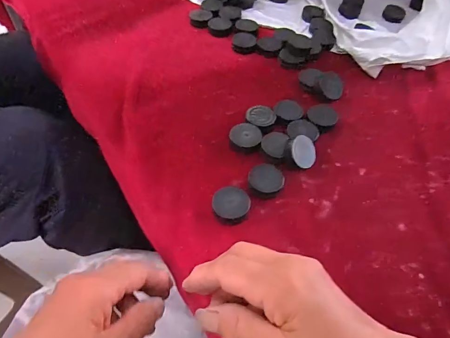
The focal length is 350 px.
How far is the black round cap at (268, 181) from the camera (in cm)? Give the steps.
Endpoints: (247, 179), (284, 179)
Physical size ~ 3.5 cm
Apparent size = 284 - 247 = 37 px
Distance from the camera = focal length * physical size / apparent size = 350 * 3.5 / 37 = 33.1 cm
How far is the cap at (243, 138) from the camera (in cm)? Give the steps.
Endpoints: (228, 137), (262, 137)
Physical size ~ 3.5 cm
Apparent size = 262 - 228 = 34 px
Distance from the camera = focal length * physical size / apparent size = 350 * 3.5 / 34 = 36.0 cm
